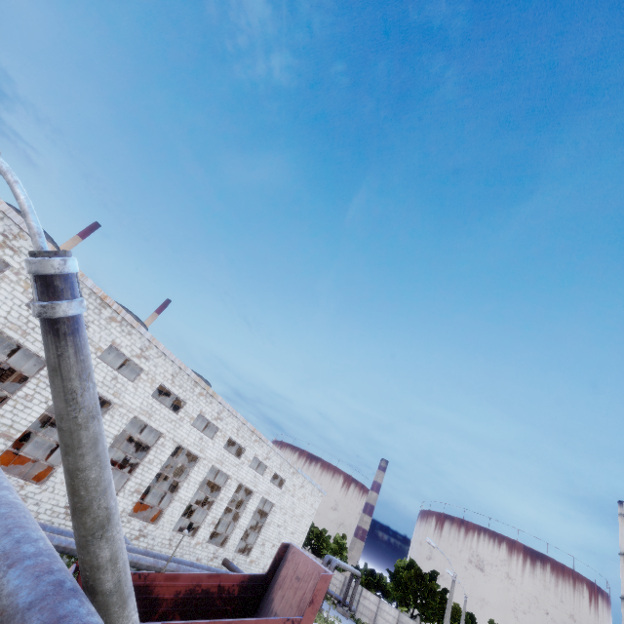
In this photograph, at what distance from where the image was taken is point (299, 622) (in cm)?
848

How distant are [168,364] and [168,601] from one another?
1473 cm

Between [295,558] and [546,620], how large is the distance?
377 ft

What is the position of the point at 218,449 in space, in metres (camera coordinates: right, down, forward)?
(-7.99, 11.84, 26.77)

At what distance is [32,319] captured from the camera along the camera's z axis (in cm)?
1586

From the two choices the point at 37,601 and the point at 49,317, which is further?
the point at 37,601

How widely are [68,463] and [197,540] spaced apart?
1203 inches

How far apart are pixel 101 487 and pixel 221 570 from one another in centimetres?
2888

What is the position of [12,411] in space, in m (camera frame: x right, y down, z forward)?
(-14.95, 4.98, 15.56)

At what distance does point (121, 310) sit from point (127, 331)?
1487mm

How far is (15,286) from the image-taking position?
49.9 ft

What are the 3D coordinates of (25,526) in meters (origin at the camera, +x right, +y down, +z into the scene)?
(-2.62, 1.97, 2.86)

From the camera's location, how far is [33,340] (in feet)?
52.4

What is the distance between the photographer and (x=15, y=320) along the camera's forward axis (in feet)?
50.3

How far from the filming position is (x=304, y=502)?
128 ft

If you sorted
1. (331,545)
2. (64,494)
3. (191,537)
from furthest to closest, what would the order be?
(331,545)
(191,537)
(64,494)

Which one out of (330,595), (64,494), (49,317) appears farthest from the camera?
(330,595)

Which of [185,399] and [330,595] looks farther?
[330,595]

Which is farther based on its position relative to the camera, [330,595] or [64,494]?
[330,595]

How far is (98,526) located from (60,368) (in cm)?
128

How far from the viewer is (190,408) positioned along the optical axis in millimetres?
24031

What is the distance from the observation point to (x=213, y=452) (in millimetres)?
26266

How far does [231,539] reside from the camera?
29.1 metres
